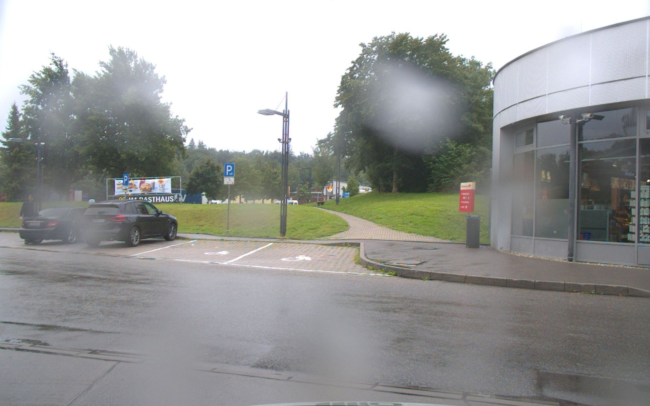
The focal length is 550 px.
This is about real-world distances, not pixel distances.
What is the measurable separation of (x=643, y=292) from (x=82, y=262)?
13026 mm

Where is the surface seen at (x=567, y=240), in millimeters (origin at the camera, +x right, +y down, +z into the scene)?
(6195, 1020, 14302)

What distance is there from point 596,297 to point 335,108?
38077 millimetres

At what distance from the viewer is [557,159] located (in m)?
18.8

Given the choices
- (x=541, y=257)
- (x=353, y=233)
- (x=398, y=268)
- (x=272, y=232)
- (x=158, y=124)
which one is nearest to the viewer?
(x=398, y=268)

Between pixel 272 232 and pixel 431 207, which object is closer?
pixel 272 232

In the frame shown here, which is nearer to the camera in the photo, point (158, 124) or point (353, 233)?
point (353, 233)

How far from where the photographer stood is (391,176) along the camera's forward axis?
4587 cm

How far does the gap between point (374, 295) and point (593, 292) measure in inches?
157

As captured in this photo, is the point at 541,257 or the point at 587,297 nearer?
the point at 587,297

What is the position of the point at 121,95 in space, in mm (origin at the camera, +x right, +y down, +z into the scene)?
(-20944, -9938, 54914)

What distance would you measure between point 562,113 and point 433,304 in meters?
8.48

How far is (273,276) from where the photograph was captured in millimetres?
11952

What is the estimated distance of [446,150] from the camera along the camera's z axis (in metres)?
41.8

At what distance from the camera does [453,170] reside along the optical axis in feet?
134

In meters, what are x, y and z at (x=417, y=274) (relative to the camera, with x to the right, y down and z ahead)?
(1.84, 1.49, 11.47)

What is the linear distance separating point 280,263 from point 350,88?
31201mm

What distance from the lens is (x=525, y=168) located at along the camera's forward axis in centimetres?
1691

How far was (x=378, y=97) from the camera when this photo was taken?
1733 inches

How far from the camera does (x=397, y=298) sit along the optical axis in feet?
29.2

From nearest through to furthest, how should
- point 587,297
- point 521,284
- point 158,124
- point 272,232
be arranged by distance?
point 587,297, point 521,284, point 272,232, point 158,124

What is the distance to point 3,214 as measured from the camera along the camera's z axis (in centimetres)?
3979

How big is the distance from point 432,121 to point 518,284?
1384 inches
